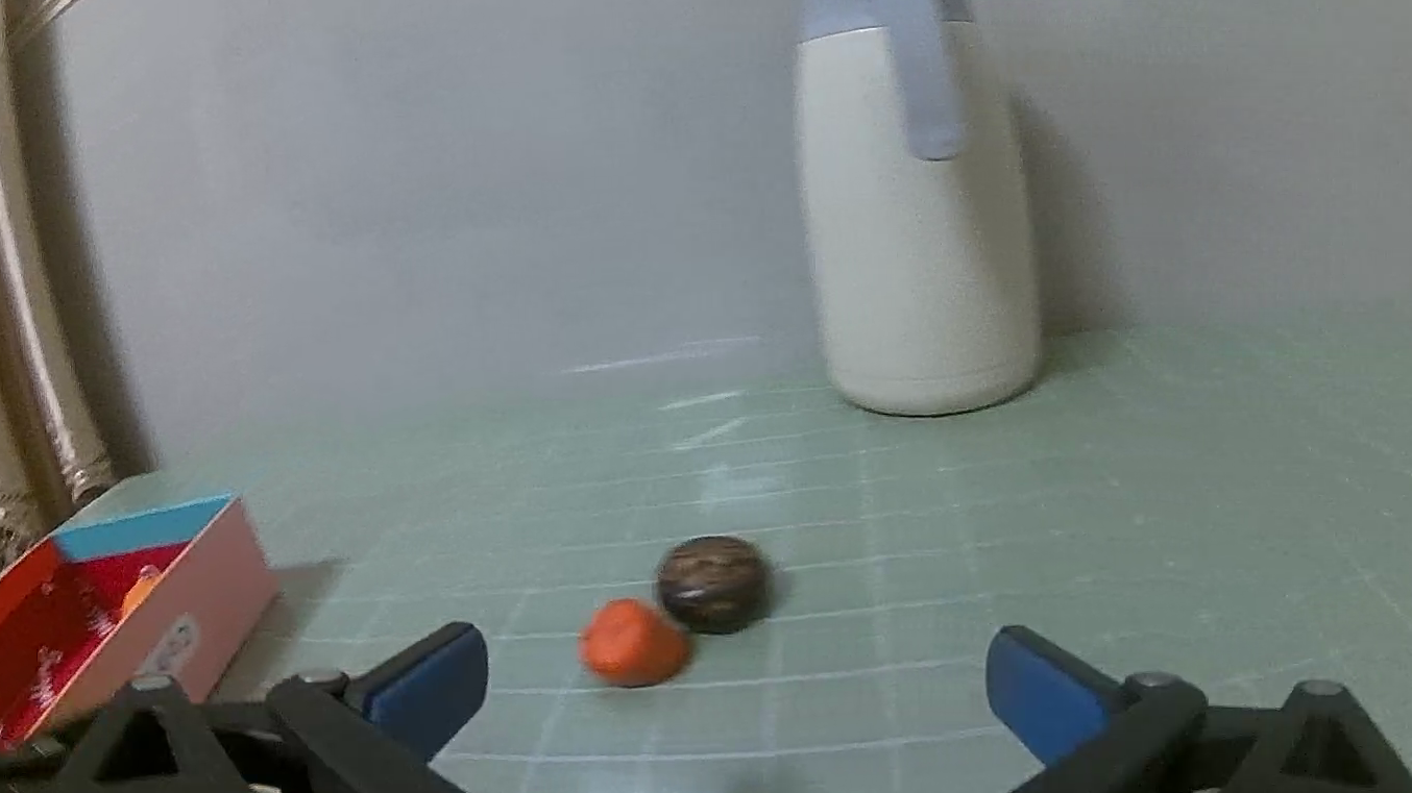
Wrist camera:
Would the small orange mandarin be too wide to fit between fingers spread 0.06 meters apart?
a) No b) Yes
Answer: a) No
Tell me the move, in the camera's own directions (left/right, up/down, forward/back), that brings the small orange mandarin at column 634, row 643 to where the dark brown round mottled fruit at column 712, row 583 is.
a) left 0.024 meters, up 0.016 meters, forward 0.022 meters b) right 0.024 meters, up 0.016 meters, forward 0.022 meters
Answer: b) right 0.024 meters, up 0.016 meters, forward 0.022 meters
